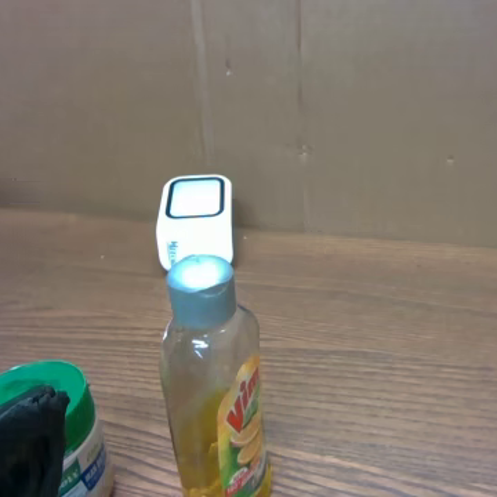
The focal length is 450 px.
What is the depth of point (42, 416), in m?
0.09
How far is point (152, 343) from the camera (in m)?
0.43
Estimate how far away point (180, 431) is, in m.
0.23
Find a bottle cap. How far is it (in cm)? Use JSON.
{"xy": [200, 283], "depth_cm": 20.3}
